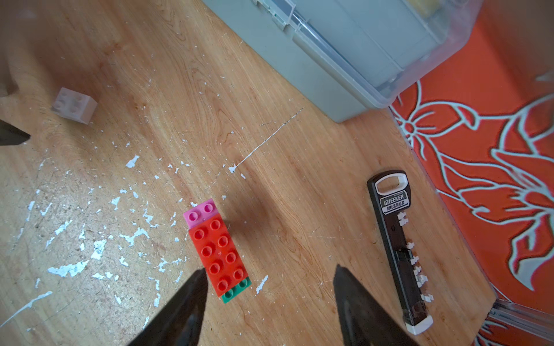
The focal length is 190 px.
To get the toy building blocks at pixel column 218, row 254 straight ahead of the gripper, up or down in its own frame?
Down
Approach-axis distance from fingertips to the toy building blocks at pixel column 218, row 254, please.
6.6 cm
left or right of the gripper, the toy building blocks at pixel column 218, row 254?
Left
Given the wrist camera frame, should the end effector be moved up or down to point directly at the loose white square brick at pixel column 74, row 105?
Up
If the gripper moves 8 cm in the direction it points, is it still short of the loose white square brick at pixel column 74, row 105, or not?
Yes
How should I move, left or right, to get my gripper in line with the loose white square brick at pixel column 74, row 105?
Left
